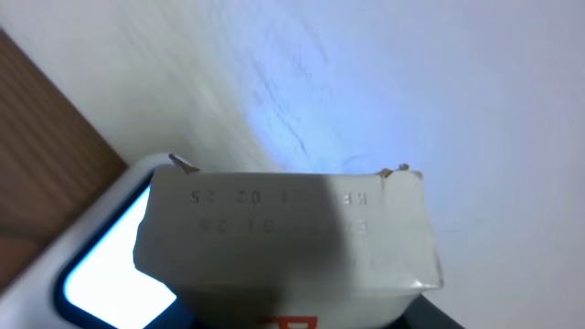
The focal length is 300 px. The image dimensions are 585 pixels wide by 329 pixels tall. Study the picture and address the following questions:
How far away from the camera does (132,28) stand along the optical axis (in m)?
0.184

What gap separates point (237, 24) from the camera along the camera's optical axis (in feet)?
0.553

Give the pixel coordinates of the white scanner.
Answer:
(101, 265)

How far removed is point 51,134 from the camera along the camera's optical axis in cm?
19.5

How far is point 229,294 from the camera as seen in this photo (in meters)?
0.058

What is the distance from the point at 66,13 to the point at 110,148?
0.311 feet

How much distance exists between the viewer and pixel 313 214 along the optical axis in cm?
6.2

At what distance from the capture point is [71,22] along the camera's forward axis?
0.188 meters

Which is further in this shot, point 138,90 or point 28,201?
point 138,90

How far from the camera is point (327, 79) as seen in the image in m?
0.173

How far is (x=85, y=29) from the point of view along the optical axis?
0.622 ft

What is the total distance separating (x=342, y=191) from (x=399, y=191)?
0.51 inches

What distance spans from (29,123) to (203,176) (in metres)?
0.190

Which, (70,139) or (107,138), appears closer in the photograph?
(70,139)

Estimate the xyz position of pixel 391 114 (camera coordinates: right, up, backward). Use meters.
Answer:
(0.059, 0.028, -0.173)

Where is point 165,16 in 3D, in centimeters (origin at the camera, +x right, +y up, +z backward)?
(-7.4, 8.7, -17.5)

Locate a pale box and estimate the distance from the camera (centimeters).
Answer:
(288,238), 6.0 centimeters

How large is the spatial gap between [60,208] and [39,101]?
0.242 ft
